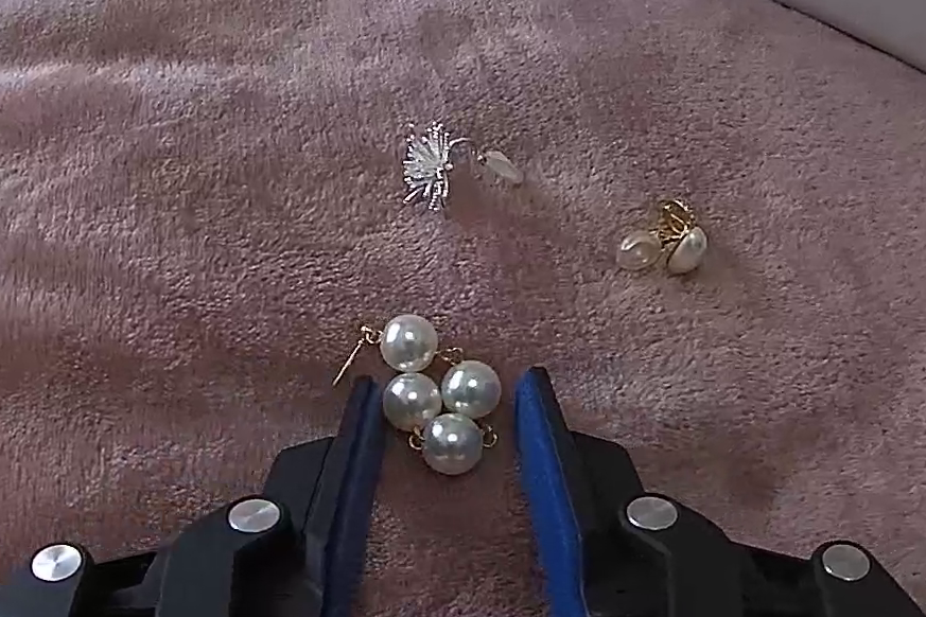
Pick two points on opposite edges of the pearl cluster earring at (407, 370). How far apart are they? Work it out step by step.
True span: about 3.5 cm
Edge pixels: (360, 328), (491, 444)
Span in the image = sqrt((491 - 360)^2 + (444 - 328)^2) = 175 px
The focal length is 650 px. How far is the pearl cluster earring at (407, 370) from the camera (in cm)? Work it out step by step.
Depth = focal length * true span / span in the image = 650 * 3.5 / 175 = 13.0 cm
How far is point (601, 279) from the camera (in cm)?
14.2
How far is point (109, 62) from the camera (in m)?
0.163
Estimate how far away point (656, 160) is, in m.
0.160
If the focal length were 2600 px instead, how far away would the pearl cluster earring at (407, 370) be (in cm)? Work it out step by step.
Depth = focal length * true span / span in the image = 2600 * 3.5 / 175 = 52.0 cm
